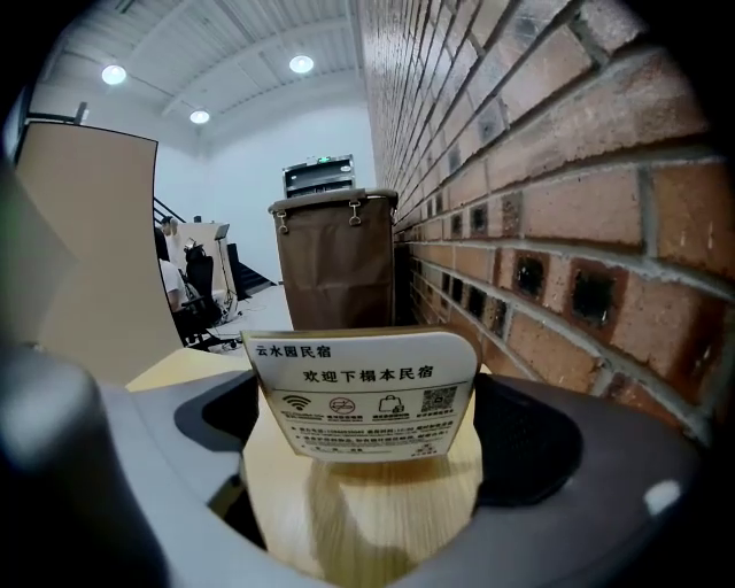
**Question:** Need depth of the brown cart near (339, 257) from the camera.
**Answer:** 0.492 m

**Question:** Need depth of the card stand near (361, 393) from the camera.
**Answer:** 0.072 m

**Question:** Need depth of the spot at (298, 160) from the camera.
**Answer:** 3.769 m

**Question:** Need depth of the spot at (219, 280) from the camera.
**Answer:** 2.924 m

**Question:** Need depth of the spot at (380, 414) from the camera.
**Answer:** 0.075 m

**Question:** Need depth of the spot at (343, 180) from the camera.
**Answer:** 3.967 m

